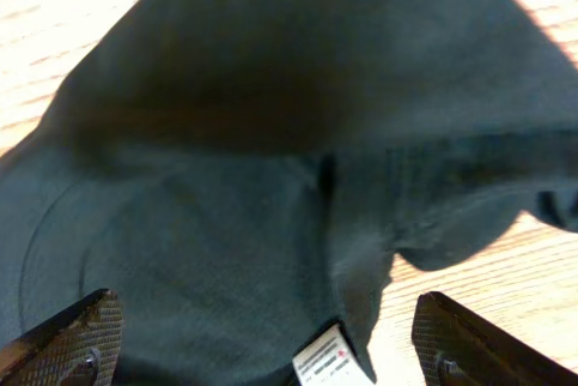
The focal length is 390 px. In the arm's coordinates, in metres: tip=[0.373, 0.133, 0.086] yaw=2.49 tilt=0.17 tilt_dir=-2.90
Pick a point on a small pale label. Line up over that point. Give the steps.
Small pale label: at (327, 367)
Going straight down, the gripper lands at: (247, 195)
Offset right in the image: about 0.040 m
Offset up in the image: about -0.095 m
Image right, in the arm's axes = (cos(yaw), sin(yaw)) = (cos(2.49), sin(2.49)) = (-0.795, 0.606)
Image up, in the arm's axes = (-sin(yaw), cos(yaw)) = (-0.606, -0.795)
Move = offset right * image right + offset up * image up = 0.040 * (-0.795, 0.606) + (-0.095) * (-0.606, -0.795) = (0.026, 0.100) m
Goal = tip + move = (0.373, 0.133) + (0.026, 0.100) = (0.399, 0.233) m
Distance to move = sqrt(0.026^2 + 0.100^2) = 0.103 m
Lined up before moving (within 0.02 m)? 0.103 >= 0.02, so no
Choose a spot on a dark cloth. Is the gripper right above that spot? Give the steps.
Dark cloth: at (324, 110)
Going straight down, the gripper lands at: (247, 195)
Offset right in the image: about 0.033 m
Offset up in the image: about 0.038 m
Image right, in the arm's axes = (cos(yaw), sin(yaw)) = (cos(2.49), sin(2.49)) = (-0.795, 0.606)
Image up, in the arm's axes = (-sin(yaw), cos(yaw)) = (-0.606, -0.795)
Move = offset right * image right + offset up * image up = 0.033 * (-0.795, 0.606) + 0.038 * (-0.606, -0.795) = (-0.049, -0.010) m
Goal = tip + move = (0.373, 0.133) + (-0.049, -0.010) = (0.324, 0.123) m
Distance to move = sqrt((-0.049)^2 + (-0.010)^2) = 0.050 m
Lined up (within 0.02 m)? 0.050 >= 0.02, so no
